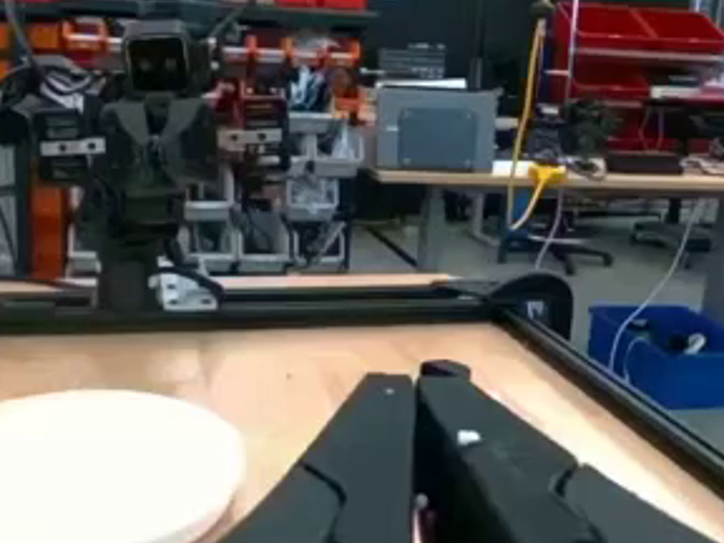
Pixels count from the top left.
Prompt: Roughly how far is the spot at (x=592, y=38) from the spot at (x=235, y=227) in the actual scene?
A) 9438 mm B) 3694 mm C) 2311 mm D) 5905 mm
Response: C

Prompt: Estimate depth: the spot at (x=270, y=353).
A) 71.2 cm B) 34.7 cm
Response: A

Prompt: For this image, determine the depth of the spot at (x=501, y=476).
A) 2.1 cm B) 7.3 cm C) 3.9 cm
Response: B

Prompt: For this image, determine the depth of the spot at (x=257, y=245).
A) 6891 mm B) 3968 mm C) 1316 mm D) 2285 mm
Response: D

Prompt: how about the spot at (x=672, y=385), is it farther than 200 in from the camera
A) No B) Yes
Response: A

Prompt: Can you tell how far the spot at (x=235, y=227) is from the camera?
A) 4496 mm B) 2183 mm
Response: B

